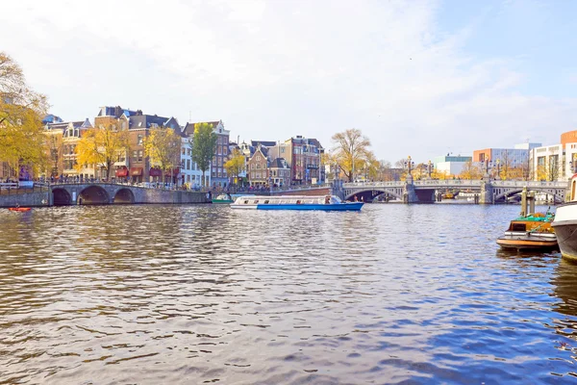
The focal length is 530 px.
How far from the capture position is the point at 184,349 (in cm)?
1040

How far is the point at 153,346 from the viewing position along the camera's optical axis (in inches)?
418

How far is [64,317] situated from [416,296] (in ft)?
30.8

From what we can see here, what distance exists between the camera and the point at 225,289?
16375 mm

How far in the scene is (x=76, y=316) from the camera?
1287 cm

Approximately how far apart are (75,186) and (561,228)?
233 feet

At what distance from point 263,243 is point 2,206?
46.3 meters

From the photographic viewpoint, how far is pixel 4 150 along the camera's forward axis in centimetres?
5438

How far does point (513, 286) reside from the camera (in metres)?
17.4

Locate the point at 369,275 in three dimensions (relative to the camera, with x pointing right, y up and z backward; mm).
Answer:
(2879, -2947, -18953)

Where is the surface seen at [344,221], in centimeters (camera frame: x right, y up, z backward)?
(516, -269, -4903)

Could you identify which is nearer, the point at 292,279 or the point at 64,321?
the point at 64,321

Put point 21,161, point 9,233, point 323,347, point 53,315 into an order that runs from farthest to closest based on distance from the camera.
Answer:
point 21,161 → point 9,233 → point 53,315 → point 323,347

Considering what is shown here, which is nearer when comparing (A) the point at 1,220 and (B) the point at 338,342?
(B) the point at 338,342

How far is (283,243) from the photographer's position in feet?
97.1

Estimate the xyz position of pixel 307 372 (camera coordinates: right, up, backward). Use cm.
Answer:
(33, -314, -935)

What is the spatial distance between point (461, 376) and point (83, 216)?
4833 cm

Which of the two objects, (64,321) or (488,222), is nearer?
(64,321)

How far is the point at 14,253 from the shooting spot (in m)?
23.8

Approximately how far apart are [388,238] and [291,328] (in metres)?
22.2

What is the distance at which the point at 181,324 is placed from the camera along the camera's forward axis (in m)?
12.2

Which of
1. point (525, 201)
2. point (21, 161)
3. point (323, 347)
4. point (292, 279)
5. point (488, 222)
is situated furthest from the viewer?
point (21, 161)

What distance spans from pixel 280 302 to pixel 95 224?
3013 cm
